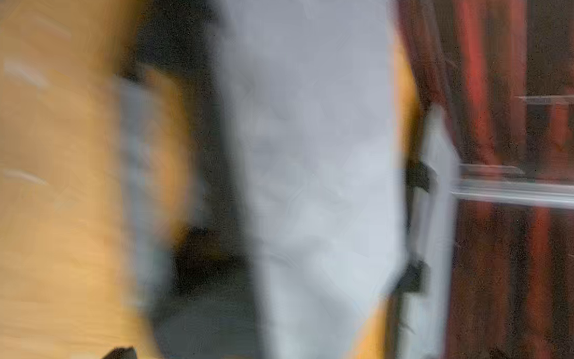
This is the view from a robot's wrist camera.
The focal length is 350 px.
camera to the bag near (310, 124) distance pls
Report lengths in centimetres. About 23.6cm.
camera to the surface at (499, 263) distance pls
Report lengths in centimetres. About 73.3cm.
camera to the surface at (55, 215) distance pls
Report lengths in centimetres. About 15.0cm.
camera to the surface at (70, 276) distance pls
Report lengths in centimetres. About 15.8cm.
